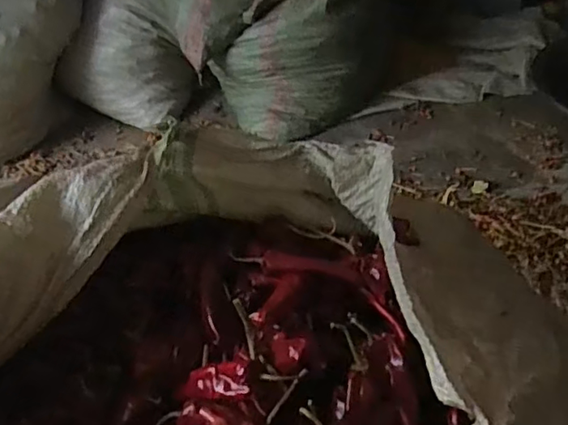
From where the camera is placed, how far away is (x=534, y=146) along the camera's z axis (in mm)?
1539

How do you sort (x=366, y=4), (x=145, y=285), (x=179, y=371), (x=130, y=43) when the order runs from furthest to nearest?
(x=130, y=43)
(x=366, y=4)
(x=145, y=285)
(x=179, y=371)

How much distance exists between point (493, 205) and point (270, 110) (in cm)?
69.2

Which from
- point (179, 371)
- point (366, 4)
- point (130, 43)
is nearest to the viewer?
point (179, 371)

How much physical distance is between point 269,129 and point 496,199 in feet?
2.24

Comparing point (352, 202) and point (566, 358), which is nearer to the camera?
point (566, 358)

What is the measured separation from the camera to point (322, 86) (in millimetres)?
1665

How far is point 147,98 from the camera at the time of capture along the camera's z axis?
6.154 feet

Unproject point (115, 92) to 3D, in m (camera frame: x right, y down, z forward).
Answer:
(-0.536, -0.382, 1.834)

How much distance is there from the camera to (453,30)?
7.067 feet

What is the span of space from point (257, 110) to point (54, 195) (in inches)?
50.42

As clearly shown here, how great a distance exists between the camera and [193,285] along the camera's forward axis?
48.9 centimetres

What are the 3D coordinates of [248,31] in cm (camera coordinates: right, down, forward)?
(-10.1, -51.7, 162.5)

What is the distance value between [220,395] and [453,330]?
0.16 metres

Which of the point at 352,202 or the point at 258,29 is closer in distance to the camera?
the point at 352,202

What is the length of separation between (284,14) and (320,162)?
1.14 m

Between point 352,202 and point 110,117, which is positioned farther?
point 110,117

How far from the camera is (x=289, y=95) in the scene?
1.67 metres

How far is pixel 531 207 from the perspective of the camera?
4.405ft

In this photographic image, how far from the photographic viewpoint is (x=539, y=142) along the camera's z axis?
5.074 ft

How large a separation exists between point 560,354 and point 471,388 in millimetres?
163

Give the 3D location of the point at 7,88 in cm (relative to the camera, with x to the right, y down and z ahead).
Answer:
(-78.3, -35.2, 163.9)

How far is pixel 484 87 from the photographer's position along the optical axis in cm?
180.3
